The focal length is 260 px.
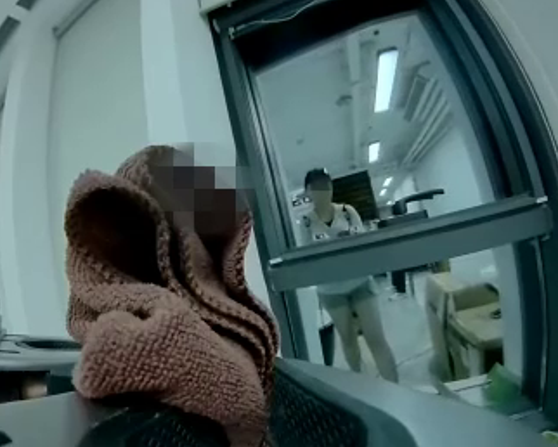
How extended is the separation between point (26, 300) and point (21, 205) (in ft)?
1.273

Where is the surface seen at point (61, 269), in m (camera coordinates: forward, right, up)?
(0.826, -0.854, -0.176)

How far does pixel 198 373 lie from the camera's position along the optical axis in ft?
0.211

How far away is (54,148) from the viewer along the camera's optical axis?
0.897 meters

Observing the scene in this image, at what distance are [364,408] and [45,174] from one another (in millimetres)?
1365

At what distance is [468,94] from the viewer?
2.208 ft

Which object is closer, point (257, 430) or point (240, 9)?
point (257, 430)

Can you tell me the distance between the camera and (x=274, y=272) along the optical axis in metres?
0.686

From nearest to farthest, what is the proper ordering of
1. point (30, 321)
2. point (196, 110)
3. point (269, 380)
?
point (269, 380) → point (196, 110) → point (30, 321)

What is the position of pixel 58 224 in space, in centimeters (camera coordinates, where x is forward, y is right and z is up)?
(84.8, -88.4, 0.5)

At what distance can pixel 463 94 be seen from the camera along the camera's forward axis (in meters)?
0.705

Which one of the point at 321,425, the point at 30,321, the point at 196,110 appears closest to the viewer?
the point at 321,425

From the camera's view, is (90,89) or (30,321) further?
(90,89)

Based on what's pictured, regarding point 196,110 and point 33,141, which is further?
point 33,141

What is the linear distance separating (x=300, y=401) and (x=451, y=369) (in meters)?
1.914

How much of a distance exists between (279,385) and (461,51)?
929mm

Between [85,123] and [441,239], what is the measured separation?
1.237m

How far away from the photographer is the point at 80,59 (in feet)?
2.947

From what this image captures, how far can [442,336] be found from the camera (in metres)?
1.517

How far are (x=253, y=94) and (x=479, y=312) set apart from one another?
1619 mm

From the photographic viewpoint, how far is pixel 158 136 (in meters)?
0.459

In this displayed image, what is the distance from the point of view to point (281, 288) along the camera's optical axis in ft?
2.240

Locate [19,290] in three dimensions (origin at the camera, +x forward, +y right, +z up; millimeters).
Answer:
(707, -978, -246)
